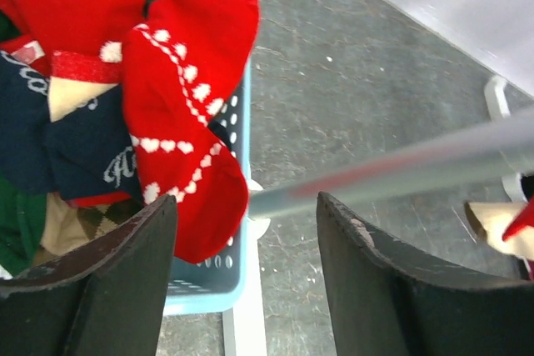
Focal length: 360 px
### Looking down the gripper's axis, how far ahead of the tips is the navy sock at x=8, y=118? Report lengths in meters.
0.063 meters ahead.

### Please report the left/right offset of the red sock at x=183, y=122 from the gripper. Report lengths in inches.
Roughly 1.5 inches left for the red sock at x=183, y=122.

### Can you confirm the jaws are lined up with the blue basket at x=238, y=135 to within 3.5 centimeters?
no

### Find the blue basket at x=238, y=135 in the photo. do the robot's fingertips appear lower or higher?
In the photo, the robot's fingertips appear lower than the blue basket at x=238, y=135.

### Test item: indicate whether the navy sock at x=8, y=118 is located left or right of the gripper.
Looks like left.

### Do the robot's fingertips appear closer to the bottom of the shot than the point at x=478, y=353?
No.

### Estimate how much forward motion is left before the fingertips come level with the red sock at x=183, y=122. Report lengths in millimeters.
Roughly 76 millimeters ahead of the tips.

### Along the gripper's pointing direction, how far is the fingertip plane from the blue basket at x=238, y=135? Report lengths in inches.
3.8 inches or so.

